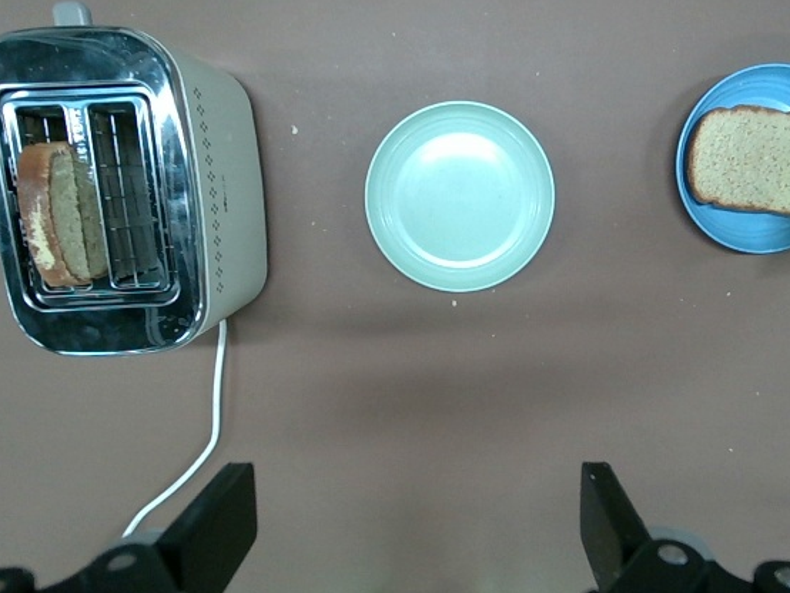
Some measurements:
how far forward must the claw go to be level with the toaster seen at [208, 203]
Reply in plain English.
284 mm along the approach axis.

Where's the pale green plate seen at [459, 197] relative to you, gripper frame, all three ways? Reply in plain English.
That's 14 mm to the right, 98 mm up and 438 mm forward.

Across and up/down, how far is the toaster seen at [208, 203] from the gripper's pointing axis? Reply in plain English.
In the end effector's frame, pointing the fingers straight at the toaster seen at [208, 203] calls for a shift of 187 mm to the left and 88 mm up.

